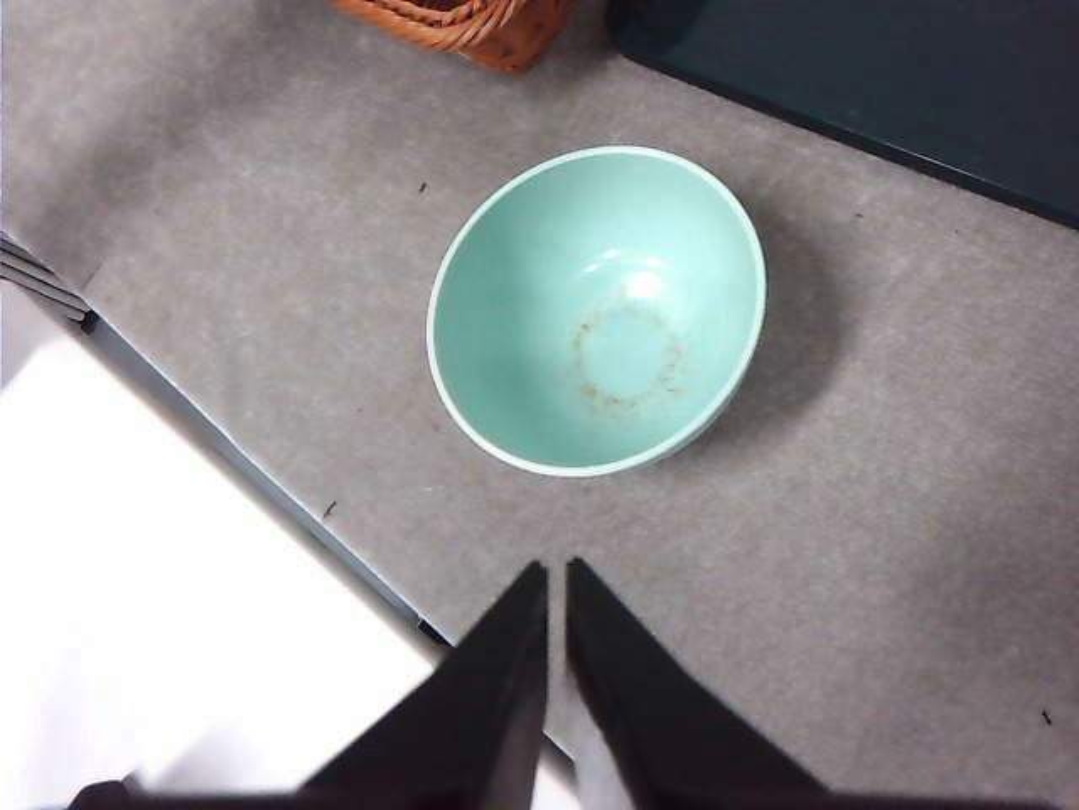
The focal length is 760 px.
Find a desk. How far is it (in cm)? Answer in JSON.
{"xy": [877, 557], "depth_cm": 25.6}
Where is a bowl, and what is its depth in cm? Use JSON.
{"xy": [595, 309], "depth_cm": 31.4}
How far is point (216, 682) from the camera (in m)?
0.332
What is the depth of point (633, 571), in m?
0.283
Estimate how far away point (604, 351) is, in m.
0.310
